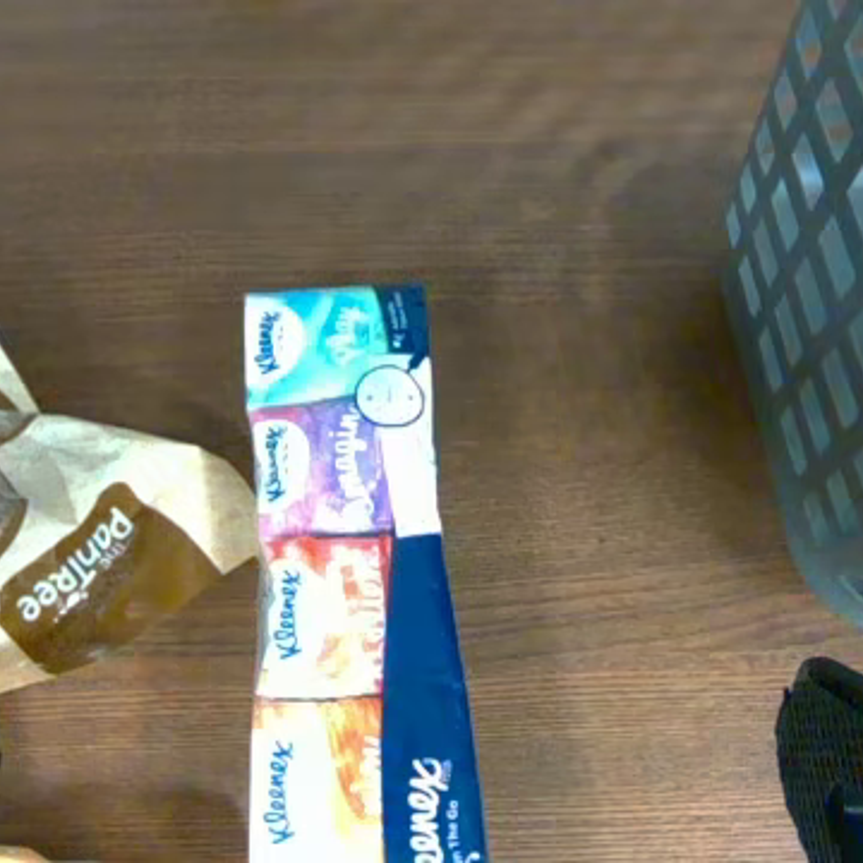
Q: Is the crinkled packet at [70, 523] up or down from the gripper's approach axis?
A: down
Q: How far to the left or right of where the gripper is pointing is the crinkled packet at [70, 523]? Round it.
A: 12 centimetres left
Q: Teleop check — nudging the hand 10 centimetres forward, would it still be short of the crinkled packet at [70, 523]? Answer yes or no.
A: yes
